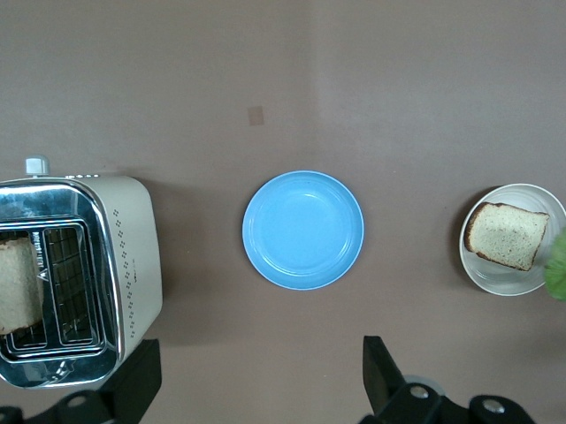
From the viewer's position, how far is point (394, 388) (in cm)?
11.3

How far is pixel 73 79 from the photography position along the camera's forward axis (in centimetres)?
52.7

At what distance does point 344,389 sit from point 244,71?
582mm

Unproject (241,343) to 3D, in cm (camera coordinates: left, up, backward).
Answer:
(7.8, -22.5, -60.4)

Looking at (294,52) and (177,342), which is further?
(177,342)

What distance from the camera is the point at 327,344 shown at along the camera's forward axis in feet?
2.014

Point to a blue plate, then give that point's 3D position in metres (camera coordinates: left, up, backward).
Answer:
[303,230], at (-0.030, -0.024, -0.576)

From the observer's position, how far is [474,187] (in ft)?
1.939

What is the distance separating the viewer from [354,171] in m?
0.575

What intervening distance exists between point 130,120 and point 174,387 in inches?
18.33

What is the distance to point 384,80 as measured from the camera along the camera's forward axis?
21.93 inches

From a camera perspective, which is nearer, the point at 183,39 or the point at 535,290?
the point at 183,39

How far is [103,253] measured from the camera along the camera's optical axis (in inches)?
15.40

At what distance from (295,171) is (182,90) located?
0.723 feet

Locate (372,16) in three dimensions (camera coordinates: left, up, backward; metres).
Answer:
(-0.138, 0.319, -0.542)

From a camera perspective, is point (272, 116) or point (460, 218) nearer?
point (272, 116)

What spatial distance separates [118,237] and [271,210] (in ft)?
0.779

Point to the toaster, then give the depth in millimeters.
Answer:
(127, 266), 429 millimeters

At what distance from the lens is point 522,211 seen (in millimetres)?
583
